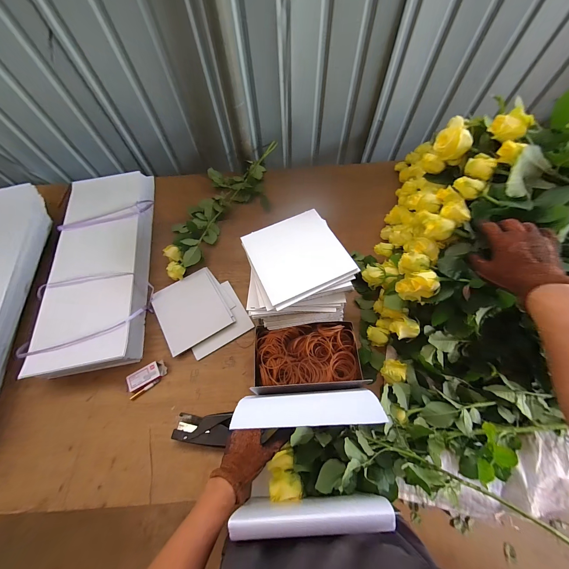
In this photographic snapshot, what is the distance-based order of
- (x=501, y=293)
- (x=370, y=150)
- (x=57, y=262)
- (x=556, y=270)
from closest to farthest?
(x=556, y=270) < (x=501, y=293) < (x=57, y=262) < (x=370, y=150)

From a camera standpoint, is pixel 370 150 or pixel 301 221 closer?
pixel 301 221

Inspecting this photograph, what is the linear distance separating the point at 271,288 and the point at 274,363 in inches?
6.87

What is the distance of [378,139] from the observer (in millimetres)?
985

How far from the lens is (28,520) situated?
116.0cm

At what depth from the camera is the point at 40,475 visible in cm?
50.1

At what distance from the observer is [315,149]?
3.308 ft

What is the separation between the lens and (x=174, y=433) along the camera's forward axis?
498 mm

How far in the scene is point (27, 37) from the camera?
25.12 inches

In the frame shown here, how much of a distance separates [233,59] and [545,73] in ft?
3.425

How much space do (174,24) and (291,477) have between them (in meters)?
1.144

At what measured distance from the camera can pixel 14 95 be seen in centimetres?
74.1

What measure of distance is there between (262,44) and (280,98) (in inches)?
5.76

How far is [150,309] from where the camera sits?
0.647m

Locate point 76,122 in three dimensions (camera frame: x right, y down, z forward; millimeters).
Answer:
(-705, -551, 830)

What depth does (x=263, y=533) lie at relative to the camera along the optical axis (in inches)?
12.57

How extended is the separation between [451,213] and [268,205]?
1.718 ft

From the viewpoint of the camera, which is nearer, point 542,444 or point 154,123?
point 542,444

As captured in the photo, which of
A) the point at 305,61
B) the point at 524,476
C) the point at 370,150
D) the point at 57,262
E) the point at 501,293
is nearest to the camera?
the point at 501,293

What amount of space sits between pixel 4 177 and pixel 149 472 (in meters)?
1.268

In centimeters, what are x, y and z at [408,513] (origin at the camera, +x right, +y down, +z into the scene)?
(54.2, 100.1, 106.7)

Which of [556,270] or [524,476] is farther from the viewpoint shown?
[524,476]

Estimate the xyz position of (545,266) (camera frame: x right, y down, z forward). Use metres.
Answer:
(0.347, -0.024, 0.325)
